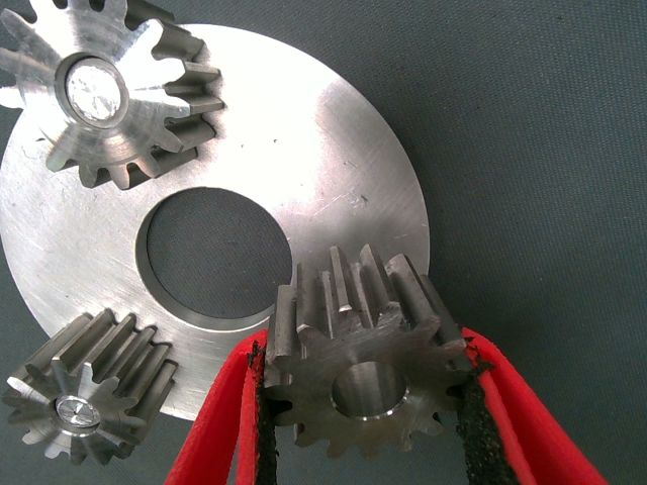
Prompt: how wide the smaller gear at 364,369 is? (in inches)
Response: 1.5 in

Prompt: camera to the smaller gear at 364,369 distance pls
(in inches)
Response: 3.3 in

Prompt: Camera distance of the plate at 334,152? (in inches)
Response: 4.6 in

